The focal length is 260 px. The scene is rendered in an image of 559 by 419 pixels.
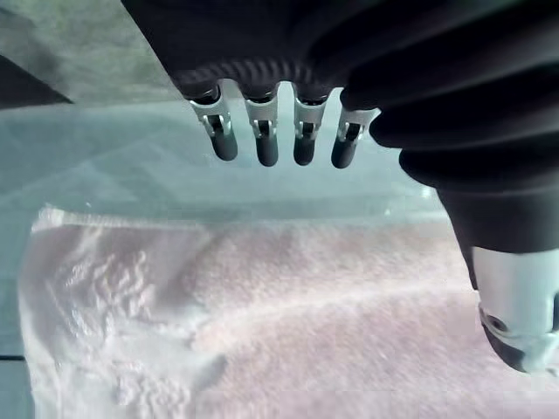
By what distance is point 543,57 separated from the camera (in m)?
0.041

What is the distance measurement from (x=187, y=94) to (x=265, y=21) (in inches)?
1.80

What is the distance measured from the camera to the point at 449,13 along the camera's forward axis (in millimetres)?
43

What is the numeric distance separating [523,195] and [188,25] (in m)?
0.087

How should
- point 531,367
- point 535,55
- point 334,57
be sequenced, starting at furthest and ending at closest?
point 531,367 > point 334,57 > point 535,55

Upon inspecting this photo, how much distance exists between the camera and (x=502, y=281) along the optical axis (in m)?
0.076

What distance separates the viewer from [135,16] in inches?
2.64

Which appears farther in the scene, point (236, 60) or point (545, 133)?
point (236, 60)

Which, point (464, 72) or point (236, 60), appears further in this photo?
point (236, 60)

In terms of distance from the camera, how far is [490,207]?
2.45 inches

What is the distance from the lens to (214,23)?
2.50 inches

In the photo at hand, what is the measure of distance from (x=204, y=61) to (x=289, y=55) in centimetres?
2.5

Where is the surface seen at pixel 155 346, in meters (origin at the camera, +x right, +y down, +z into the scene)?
(-0.083, 0.080, 0.165)

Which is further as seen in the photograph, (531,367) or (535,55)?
(531,367)

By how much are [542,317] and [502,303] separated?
10 mm

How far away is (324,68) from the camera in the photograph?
68 mm

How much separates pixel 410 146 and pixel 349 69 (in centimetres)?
2.4

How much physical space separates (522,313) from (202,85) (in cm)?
12.4

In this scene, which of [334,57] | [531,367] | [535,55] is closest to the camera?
[535,55]

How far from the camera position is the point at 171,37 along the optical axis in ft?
0.230

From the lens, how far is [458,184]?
0.061 metres

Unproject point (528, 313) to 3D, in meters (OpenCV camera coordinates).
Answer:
(0.072, 0.029, 0.078)

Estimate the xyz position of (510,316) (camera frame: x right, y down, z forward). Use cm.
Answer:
(6.9, 3.1, 8.2)
